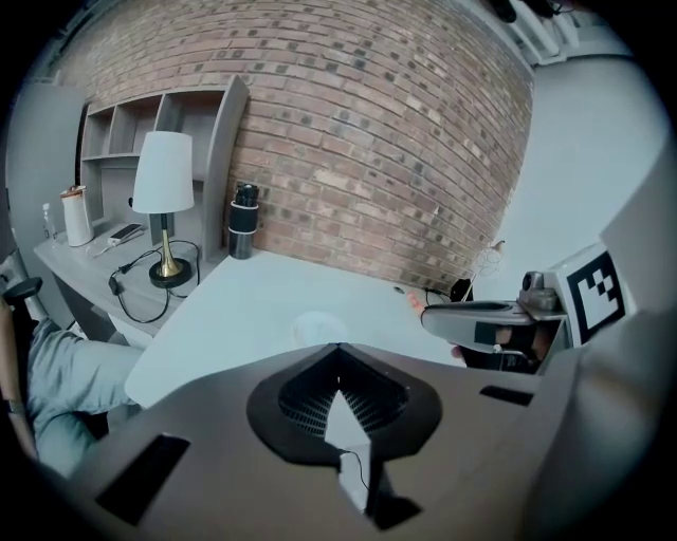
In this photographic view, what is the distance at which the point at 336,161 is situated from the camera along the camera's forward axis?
49.2cm

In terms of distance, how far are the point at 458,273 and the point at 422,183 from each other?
0.582 m

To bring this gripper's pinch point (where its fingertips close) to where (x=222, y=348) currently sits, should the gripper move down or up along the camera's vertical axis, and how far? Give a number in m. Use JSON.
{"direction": "down", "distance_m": 0.098}

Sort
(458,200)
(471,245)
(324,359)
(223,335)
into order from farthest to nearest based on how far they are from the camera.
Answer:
(471,245)
(458,200)
(223,335)
(324,359)

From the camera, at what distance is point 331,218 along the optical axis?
588 millimetres

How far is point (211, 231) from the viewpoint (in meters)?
0.449

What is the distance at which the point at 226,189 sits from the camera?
482 mm

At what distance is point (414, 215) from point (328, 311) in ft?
1.707

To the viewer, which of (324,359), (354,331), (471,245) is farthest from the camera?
(471,245)

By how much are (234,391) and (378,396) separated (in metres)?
0.062

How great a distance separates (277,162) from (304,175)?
10.4 cm

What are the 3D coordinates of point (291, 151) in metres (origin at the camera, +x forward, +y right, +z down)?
(0.458, -0.156, -0.394)

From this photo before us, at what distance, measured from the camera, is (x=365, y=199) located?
0.567m

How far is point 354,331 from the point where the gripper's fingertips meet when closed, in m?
0.318

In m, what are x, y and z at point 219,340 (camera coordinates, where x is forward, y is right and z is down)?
(0.251, -0.228, 0.142)

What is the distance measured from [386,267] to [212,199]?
2.404ft

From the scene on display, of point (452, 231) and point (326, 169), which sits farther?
point (452, 231)

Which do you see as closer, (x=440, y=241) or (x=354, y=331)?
(x=354, y=331)

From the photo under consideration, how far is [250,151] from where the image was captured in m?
0.436

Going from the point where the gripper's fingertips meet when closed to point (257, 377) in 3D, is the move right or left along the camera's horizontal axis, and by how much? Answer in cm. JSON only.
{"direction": "left", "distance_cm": 4.2}

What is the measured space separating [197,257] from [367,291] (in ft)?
2.092

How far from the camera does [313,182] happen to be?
0.518 m

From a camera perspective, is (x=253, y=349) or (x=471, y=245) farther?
(x=471, y=245)

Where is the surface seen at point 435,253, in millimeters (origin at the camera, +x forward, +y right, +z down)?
(718, 485, -73)

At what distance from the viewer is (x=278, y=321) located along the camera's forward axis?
34.9 centimetres

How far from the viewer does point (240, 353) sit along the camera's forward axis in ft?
0.816

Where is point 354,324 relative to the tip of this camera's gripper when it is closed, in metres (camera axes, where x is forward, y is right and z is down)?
(0.315, 0.040, 0.106)
